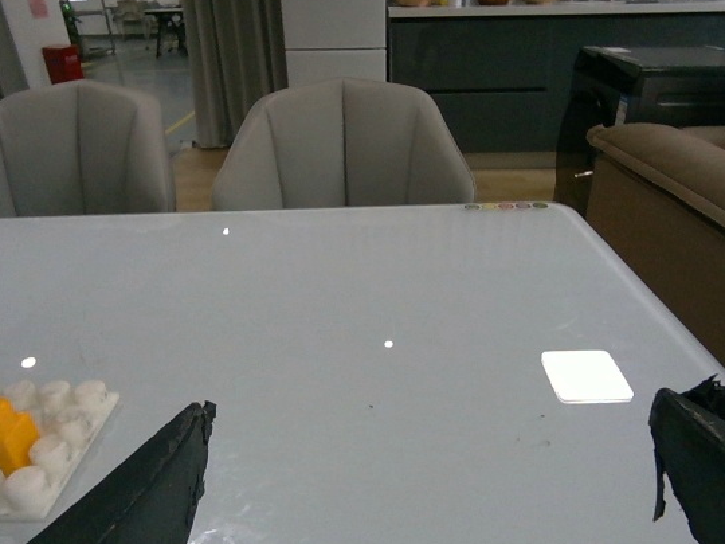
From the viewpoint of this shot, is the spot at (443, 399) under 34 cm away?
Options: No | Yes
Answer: No
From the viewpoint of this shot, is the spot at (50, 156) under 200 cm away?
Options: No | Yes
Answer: Yes
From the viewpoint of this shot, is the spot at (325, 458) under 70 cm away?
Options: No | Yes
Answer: Yes
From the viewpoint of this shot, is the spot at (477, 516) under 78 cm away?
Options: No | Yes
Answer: Yes
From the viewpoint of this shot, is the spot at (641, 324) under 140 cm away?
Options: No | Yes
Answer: Yes
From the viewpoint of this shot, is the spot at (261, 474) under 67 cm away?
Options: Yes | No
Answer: Yes
